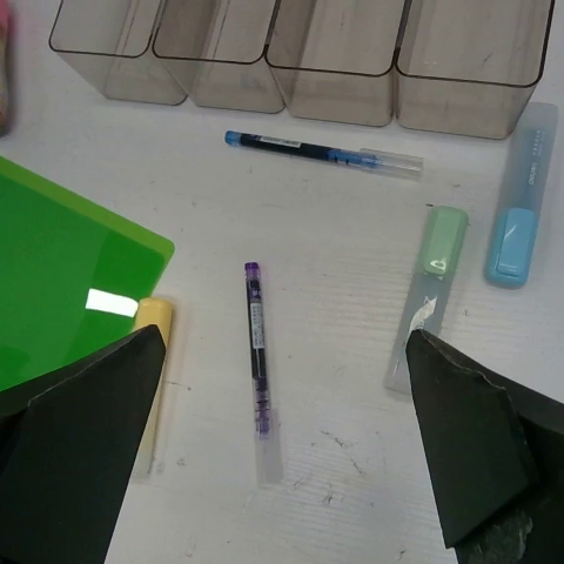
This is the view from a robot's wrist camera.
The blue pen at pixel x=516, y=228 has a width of 2.4 cm.
